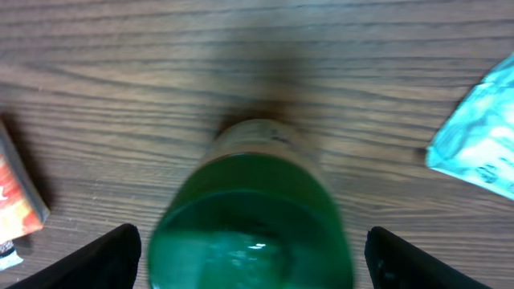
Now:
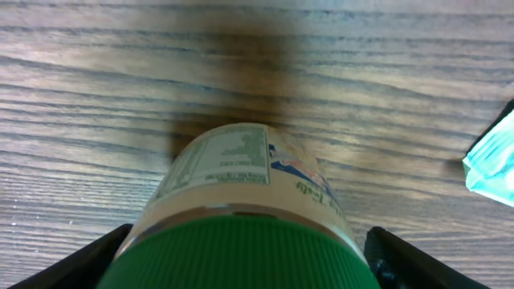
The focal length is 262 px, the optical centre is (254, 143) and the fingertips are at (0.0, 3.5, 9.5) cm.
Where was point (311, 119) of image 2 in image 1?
[308, 117]
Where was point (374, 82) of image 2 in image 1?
[352, 89]
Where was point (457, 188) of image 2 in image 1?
[428, 171]
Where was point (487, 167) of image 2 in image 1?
[445, 151]
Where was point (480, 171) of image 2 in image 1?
[441, 155]
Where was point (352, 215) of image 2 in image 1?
[344, 194]
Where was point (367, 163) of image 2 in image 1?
[352, 151]
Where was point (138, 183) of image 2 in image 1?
[182, 167]
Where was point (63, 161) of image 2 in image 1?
[132, 151]
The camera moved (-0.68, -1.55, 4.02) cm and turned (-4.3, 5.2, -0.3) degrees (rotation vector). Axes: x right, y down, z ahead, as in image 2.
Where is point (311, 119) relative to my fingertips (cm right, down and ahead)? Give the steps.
Match in image 1: (308, 117)
Lens distortion: small
Corrected for the turn = (308, 117) rotated by (4.3, -5.2, 0.3) degrees = (284, 98)
Shift in x = 284 - 311 = -27 px
Pixels from centre = 284 - 254 = 30 px
Depth = (focal length * move right - pixels from centre * move ahead) / shift = (262 * (-0.68) - 30 * 4.02) / (-27) = (-178.16 - 120.6) / (-27) = -298.76 / (-27) = 11.1 cm
Right of the camera = (x - centre x) * depth / focal length = (311 - 254) * 11.1 / 262 = 2.4 cm
Down from the camera = (y - centre y) * depth / focal length = (119 - 143) * 11.1 / 262 = -1.0 cm
Offset = (right, down, depth) - fingertips = (2.4, -1.0, 11.1) - (0.0, 3.5, 9.5) = (2.4, -4.5, 1.6) cm
Is that point where the fingertips would close? no
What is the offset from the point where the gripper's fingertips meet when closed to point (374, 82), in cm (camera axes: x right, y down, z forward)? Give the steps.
Match in image 1: (352, 89)
Lens distortion: small
Corrected for the turn = (352, 89) rotated by (4.3, -5.2, 0.3) degrees = (328, 70)
Shift in x = 328 - 374 = -46 px
Pixels from centre = 328 - 254 = 74 px
Depth = (focal length * move right - pixels from centre * move ahead) / shift = (262 * (-0.68) - 74 * 4.02) / (-46) = (-178.16 - 297.48) / (-46) = -475.64 / (-46) = 10.3 cm
Right of the camera = (x - centre x) * depth / focal length = (374 - 254) * 10.3 / 262 = 4.7 cm
Down from the camera = (y - centre y) * depth / focal length = (82 - 143) * 10.3 / 262 = -2.4 cm
Offset = (right, down, depth) - fingertips = (4.7, -2.4, 10.3) - (0.0, 3.5, 9.5) = (4.7, -5.9, 0.8) cm
Is that point where the fingertips would close? no
